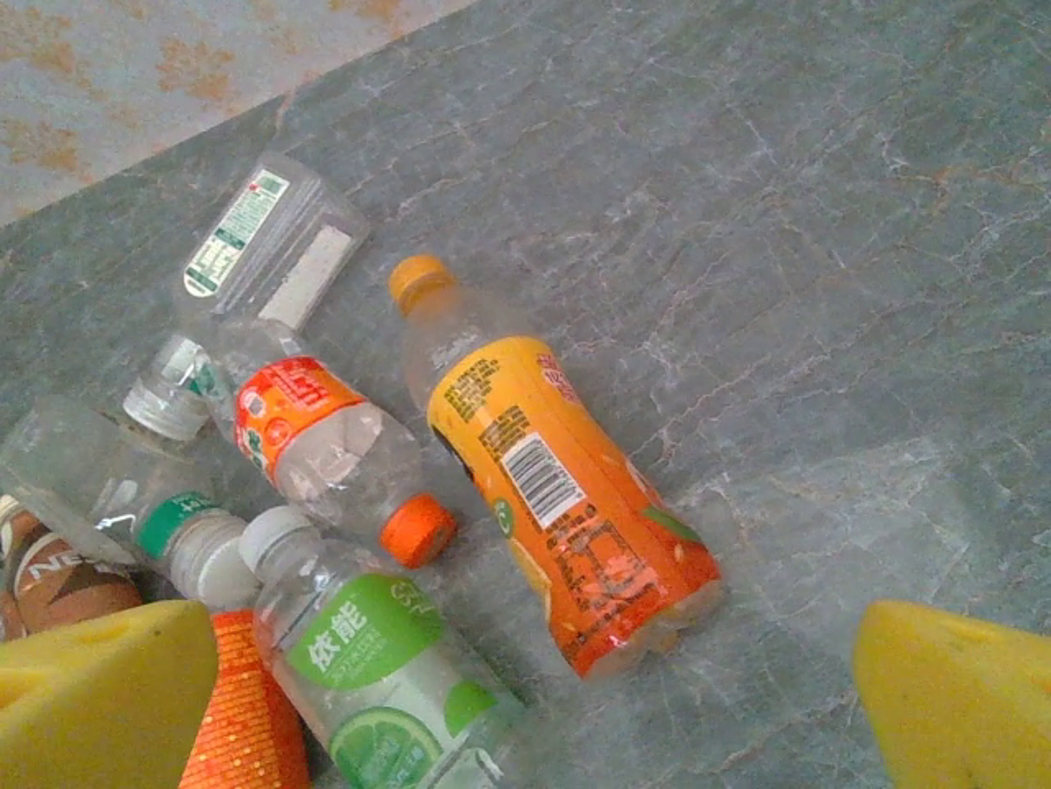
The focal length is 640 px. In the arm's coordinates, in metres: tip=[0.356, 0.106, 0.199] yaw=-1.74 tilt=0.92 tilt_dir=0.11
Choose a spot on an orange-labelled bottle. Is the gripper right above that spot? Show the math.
Orange-labelled bottle: pixel (560, 493)
Spot straight below the gripper: (694, 655)
Gap right in the picture ~ -0.033 m
Gap up in the picture ~ 0.052 m
Picture right, in the arm's axes = (cos(yaw), sin(yaw)) = (cos(-1.74), sin(-1.74)) = (-0.168, -0.986)
Picture up, in the arm's axes = (-sin(yaw), cos(yaw)) = (0.986, -0.168)
Move = gap right * picture right + gap up * picture up = -0.033 * (-0.168, -0.986) + 0.052 * (0.986, -0.168) = (0.057, 0.024) m
Target = tip + move = (0.356, 0.106) + (0.057, 0.024) = (0.413, 0.130) m
Distance to move = sqrt(0.057**2 + 0.024**2) = 0.062 m
Lined up (within 0.02 m)? 0.062 >= 0.02, so no
